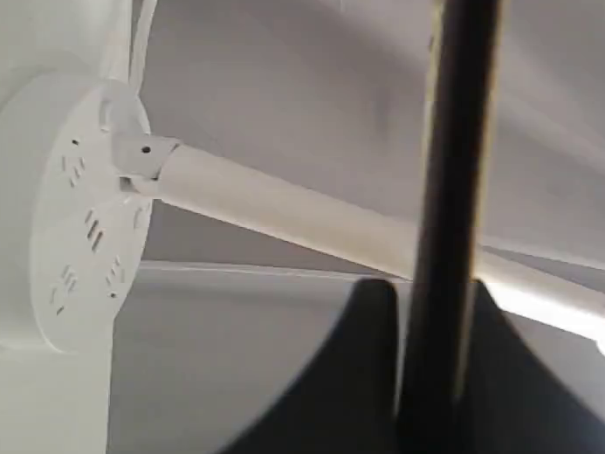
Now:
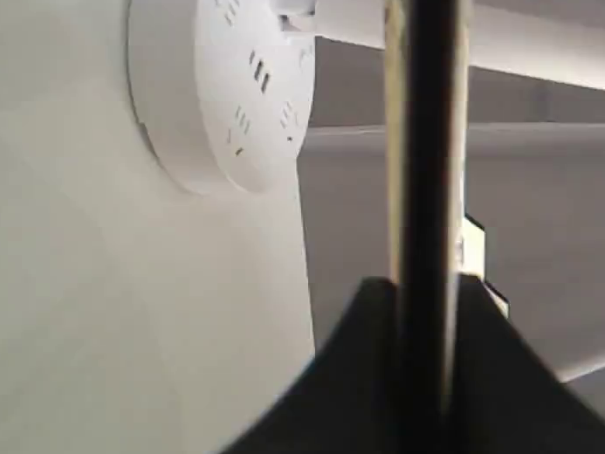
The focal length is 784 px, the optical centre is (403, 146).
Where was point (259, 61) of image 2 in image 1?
[95, 220]
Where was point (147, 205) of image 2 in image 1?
out of view
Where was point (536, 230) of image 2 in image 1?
hidden
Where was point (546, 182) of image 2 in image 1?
hidden
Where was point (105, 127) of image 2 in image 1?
out of view
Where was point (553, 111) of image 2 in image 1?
hidden
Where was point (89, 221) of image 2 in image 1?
out of view
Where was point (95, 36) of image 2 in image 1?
out of view
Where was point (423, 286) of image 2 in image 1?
on the gripper
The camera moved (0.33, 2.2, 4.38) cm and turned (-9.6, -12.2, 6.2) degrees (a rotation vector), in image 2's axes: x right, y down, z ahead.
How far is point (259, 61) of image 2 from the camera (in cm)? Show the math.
Match in image 1: (95, 220)
Lens distortion: small
Corrected for the turn = (95, 220) rotated by (9.6, 12.2, -6.2) degrees = (278, 110)
Parallax in y = 110 - 61 = 49 px
Pixels from centre = 110 - 146 = -36 px
Depth = (focal length * move down - pixels from centre * move ahead) / parallax = (784 * 2.2 - (-36) * 4.38) / 49 = (1724.8 - (-157.68)) / 49 = 1882.48 / 49 = 38.4 cm
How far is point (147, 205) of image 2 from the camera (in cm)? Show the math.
Match in image 1: out of view, so can't triangulate
Estimated depth: about 35.3 cm
